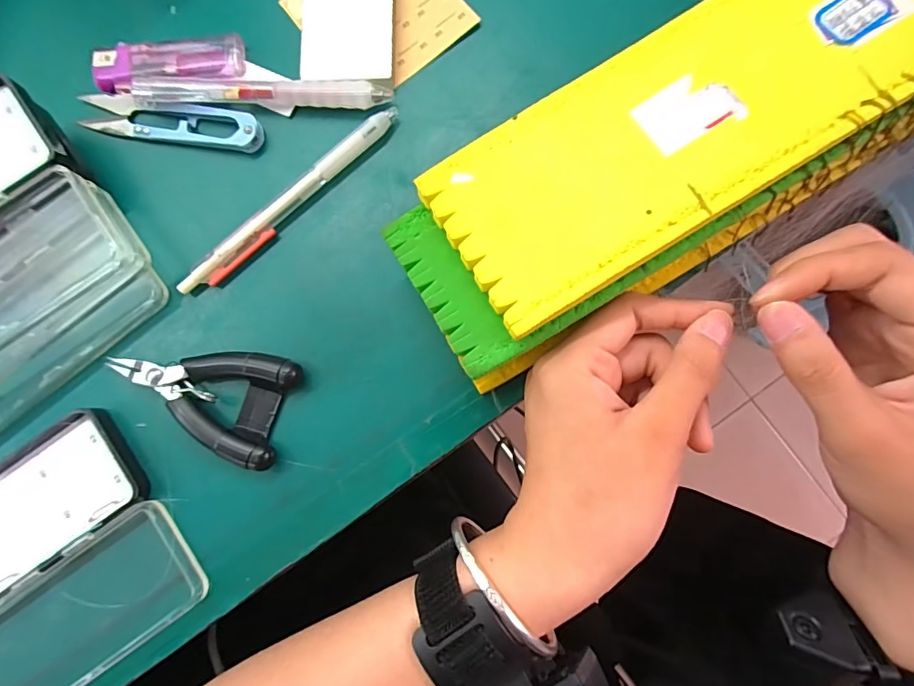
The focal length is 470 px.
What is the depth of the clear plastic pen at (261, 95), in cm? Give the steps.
Opposite edges: (129, 91), (393, 95)
Actual span parallel to the image plane ≈ 13.9 cm
Apparent span = √((393 - 129)² + (95 - 91)²) = 264 px
Depth = focal length · actual span / apparent span = 470 · 13.9 / 264 = 24.7 cm
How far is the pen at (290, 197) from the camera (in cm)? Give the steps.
Opposite edges: (179, 293), (395, 111)
Actual span parallel to the image plane ≈ 14.6 cm
Apparent span = √((395 - 179)² + (293 - 111)²) = 282 px
Depth = focal length · actual span / apparent span = 470 · 14.6 / 282 = 24.3 cm
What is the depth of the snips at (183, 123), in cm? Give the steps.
Opposite edges: (80, 122), (263, 145)
Actual span parallel to the image plane ≈ 10.0 cm
Apparent span = √((263 - 80)² + (145 - 122)²) = 184 px
Depth = focal length · actual span / apparent span = 470 · 10.0 / 184 = 25.5 cm
